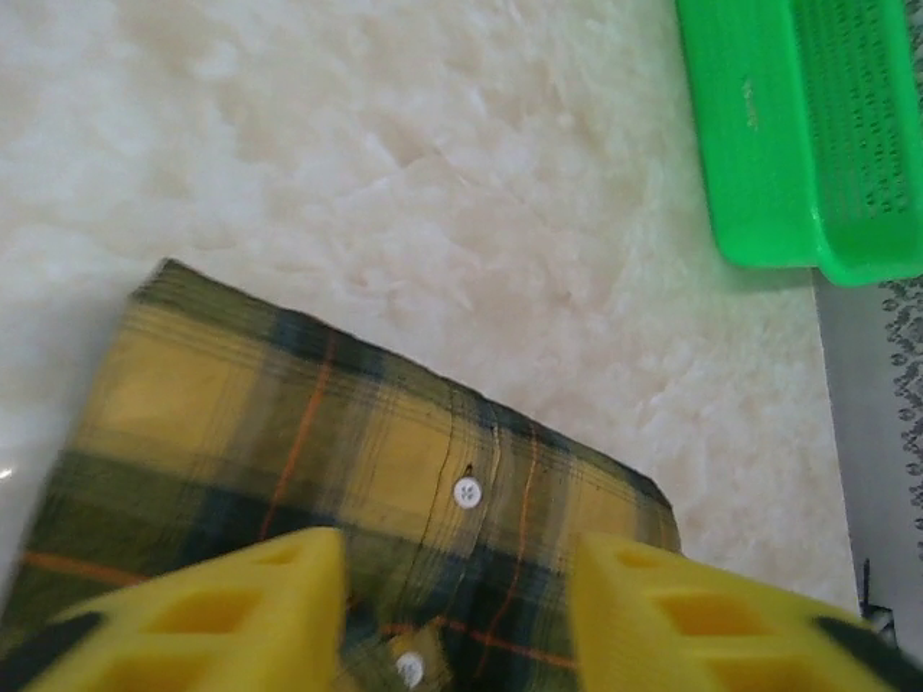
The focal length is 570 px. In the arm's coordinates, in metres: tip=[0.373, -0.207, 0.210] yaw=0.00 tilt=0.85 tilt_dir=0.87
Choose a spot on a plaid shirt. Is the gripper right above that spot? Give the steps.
Plaid shirt: pixel (241, 421)
Spot straight below the gripper: (226, 492)
Error right in the image ≈ 0.004 m
Error up in the image ≈ 0.026 m
Image right, in the arm's axes = (cos(yaw), sin(yaw)) = (cos(0.00), sin(0.00)) = (1.000, 0.000)
Image up, in the arm's axes = (-sin(yaw), cos(yaw)) = (0.000, 1.000)
Move = error right · image right + error up · image up = 0.004 · (1.000, 0.000) + 0.026 · (0.000, 1.000) = (0.004, 0.026) m
Target = tip + move = (0.373, -0.207) + (0.004, 0.026) = (0.377, -0.181) m
Length of the move = √(0.004² + 0.026²) = 0.026 m
Lined up (within 0.02 m)? 0.026 ≥ 0.02, so no
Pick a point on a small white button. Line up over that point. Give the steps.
Small white button: pixel (411, 662)
Spot straight below the gripper: (226, 492)
Error right in the image ≈ 0.074 m
Error up in the image ≈ -0.070 m
Image right, in the arm's axes = (cos(yaw), sin(yaw)) = (cos(0.00), sin(0.00)) = (1.000, 0.000)
Image up, in the arm's axes = (-sin(yaw), cos(yaw)) = (0.000, 1.000)
Move = error right · image right + error up · image up = 0.074 · (1.000, 0.000) + (-0.070) · (0.000, 1.000) = (0.074, -0.070) m
Target = tip + move = (0.373, -0.207) + (0.074, -0.070) = (0.447, -0.277) m
Length of the move = √(0.074² + (-0.070)²) = 0.102 m
Lined up before moving (within 0.02 m)? 0.102 ≥ 0.02, so no
